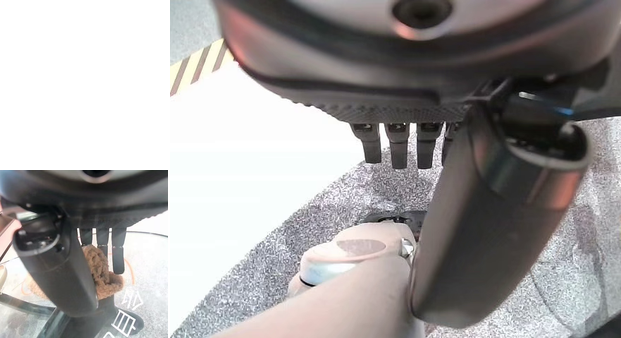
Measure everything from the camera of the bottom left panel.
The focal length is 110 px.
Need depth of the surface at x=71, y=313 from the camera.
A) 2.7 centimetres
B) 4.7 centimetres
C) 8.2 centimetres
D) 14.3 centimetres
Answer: C
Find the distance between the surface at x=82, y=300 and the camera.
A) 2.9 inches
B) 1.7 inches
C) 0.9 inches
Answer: A
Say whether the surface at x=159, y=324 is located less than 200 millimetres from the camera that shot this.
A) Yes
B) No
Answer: A
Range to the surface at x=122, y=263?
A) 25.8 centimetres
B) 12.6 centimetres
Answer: B
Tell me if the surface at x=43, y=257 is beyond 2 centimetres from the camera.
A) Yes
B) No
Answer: A
